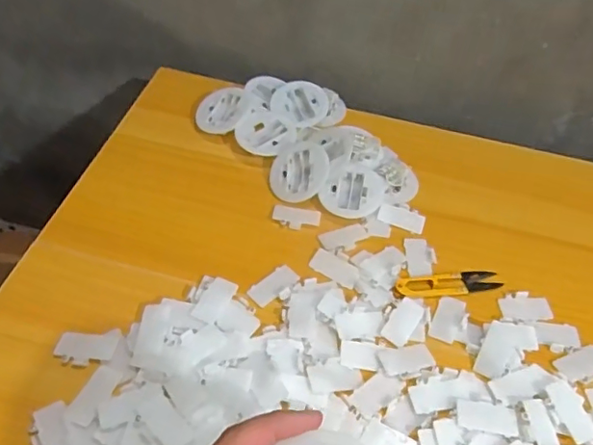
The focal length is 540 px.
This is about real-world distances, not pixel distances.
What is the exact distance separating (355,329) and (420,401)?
77mm

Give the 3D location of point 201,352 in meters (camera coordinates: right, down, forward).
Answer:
(-0.077, 0.105, 0.438)

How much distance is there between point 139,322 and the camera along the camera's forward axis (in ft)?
1.50

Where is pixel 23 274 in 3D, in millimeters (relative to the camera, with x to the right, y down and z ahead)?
(-242, 47, 481)

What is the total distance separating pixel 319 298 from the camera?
486 mm

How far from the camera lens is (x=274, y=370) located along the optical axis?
1.414 feet

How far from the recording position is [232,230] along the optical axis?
539 millimetres

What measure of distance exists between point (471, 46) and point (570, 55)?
109 mm

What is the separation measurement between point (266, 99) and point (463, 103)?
254 mm

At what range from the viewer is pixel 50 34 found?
751 mm

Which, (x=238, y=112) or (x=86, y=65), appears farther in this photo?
(x=86, y=65)

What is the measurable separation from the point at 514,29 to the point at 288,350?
0.44 metres

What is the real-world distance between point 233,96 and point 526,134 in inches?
14.97

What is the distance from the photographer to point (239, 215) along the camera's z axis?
0.55m

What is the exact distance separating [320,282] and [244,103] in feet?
0.81

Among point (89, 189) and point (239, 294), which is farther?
point (89, 189)

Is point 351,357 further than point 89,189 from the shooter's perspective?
No

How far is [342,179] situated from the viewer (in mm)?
573

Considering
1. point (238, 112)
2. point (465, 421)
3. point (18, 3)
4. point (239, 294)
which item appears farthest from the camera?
point (18, 3)

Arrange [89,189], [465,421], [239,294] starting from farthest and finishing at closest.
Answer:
[89,189] > [239,294] > [465,421]

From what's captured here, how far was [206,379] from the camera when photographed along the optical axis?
41.9 cm

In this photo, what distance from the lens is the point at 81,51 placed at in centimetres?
75.6

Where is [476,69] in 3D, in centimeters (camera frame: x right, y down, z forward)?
(21.8, -18.4, 65.3)
